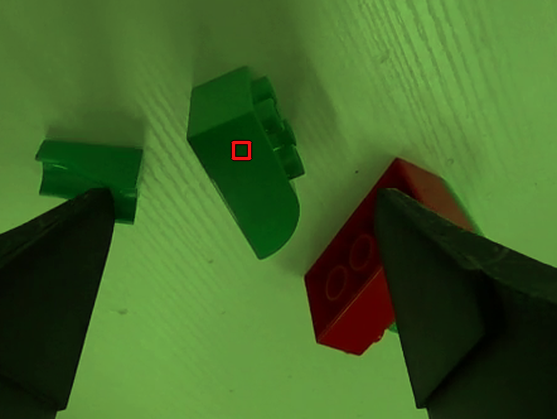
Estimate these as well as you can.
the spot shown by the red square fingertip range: 2.5 centimeters
